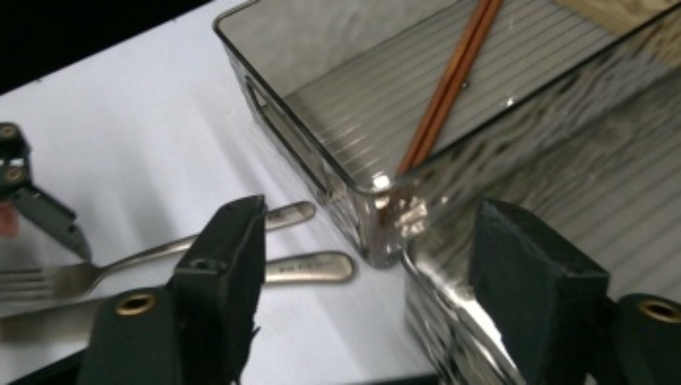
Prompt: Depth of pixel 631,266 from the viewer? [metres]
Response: 0.211 m

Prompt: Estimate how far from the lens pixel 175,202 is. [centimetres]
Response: 26.8 cm

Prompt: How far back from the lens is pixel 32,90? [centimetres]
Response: 34.9 cm

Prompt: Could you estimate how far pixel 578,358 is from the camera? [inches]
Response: 2.9 in

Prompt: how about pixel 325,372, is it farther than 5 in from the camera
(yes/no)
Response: yes

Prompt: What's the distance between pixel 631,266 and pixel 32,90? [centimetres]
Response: 44.3 cm

